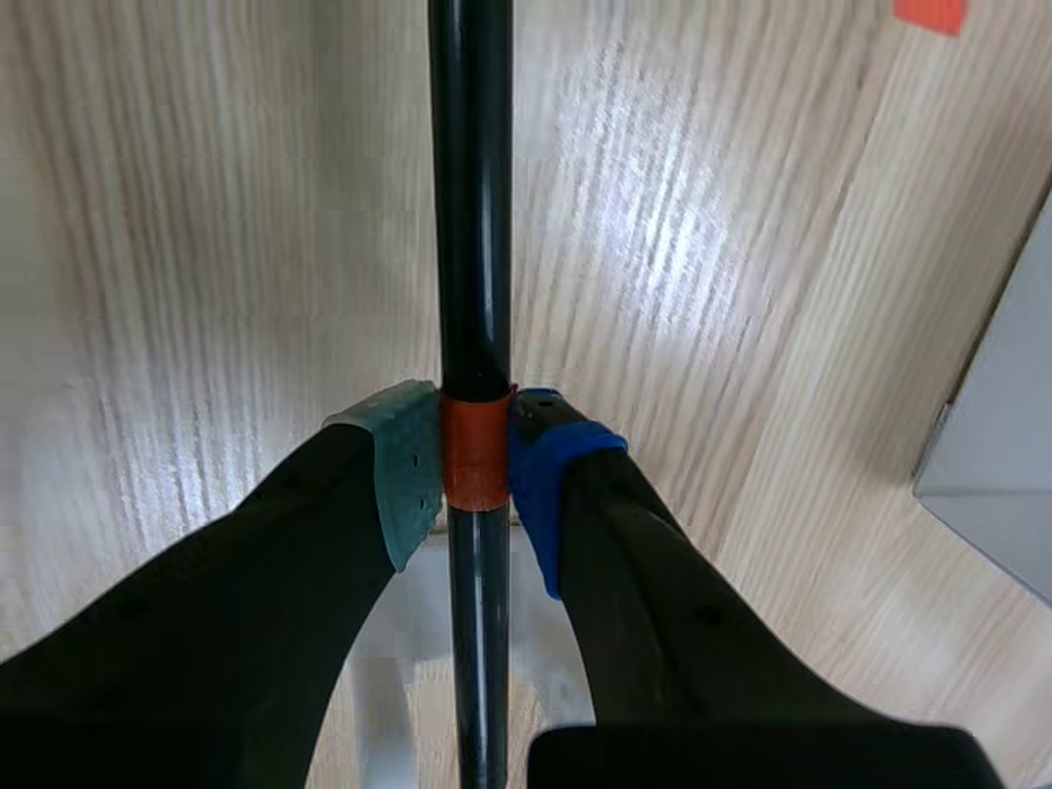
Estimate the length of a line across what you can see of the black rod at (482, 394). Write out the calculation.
Actual size ~ 1.1 cm
Edge pixels: (441, 394), (508, 394)
Apparent size = 508 - 441 = 67 px
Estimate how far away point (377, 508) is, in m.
0.092
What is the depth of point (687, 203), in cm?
14.4
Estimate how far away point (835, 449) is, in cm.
20.1
